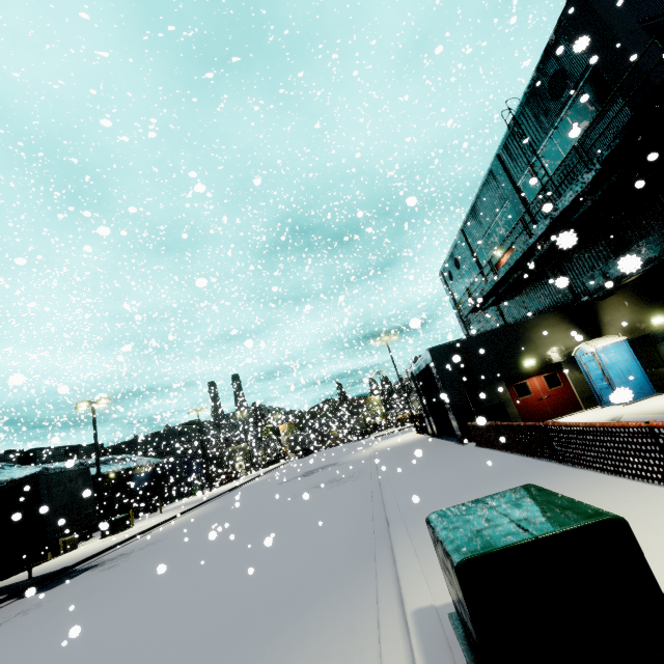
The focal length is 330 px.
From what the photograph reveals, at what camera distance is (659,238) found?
430 inches

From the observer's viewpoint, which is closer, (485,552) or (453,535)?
(485,552)

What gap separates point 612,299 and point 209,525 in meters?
22.2

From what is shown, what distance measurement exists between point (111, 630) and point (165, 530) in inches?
591

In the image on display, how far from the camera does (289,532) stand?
10.5m

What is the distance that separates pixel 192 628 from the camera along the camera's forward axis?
19.6 feet

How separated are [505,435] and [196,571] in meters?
10.3

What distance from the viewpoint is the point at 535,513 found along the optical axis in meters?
2.89

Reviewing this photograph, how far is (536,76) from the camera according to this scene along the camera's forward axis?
50.9 ft

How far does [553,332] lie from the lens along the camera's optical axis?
1708 centimetres

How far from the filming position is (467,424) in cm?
1458

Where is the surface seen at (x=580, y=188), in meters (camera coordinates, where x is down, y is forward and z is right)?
(-4.85, 11.20, 8.38)

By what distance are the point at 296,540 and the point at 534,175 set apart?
803 inches

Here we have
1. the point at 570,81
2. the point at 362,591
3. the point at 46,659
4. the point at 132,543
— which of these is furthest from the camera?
the point at 132,543

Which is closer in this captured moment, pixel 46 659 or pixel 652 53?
pixel 46 659

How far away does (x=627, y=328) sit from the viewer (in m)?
14.9

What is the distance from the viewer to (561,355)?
16734 mm

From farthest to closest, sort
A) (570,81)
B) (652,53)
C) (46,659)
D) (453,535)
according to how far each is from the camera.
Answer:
(570,81)
(652,53)
(46,659)
(453,535)

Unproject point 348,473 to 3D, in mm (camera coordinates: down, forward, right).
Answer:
(8698, 20391, 988)

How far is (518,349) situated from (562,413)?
11.8ft

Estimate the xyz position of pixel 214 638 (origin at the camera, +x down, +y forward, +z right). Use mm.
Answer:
(4953, 5363, -1902)

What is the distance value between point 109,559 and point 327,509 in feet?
38.8

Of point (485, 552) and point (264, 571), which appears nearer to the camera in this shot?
point (485, 552)
